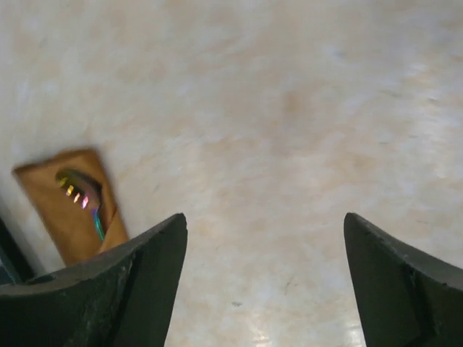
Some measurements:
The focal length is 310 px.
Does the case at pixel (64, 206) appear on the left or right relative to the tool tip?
Looks like left.
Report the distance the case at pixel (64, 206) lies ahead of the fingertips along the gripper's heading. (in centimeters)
Something like 11.2 cm.
